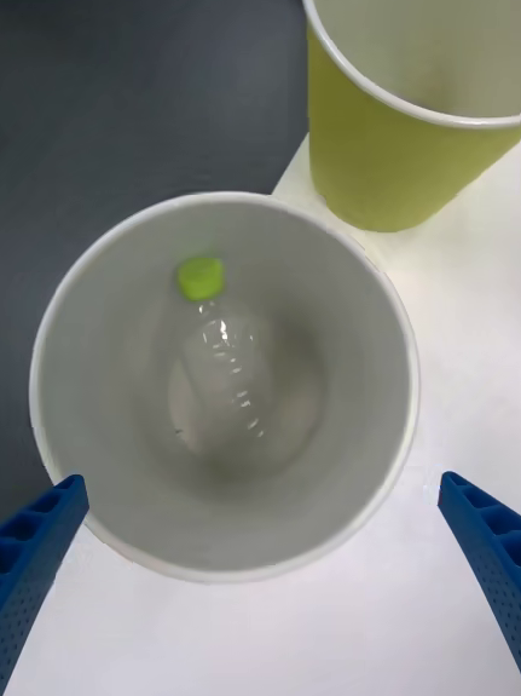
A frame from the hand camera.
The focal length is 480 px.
**Which of these is closer to the viewer: the surface at (x=516, y=191) or the surface at (x=215, y=568)?**
The surface at (x=215, y=568)

**Tell me how far into the scene the surface at (x=420, y=334) sits, measured from the camera.**
488 mm

**Give me the depth of the surface at (x=133, y=637).**
452 mm

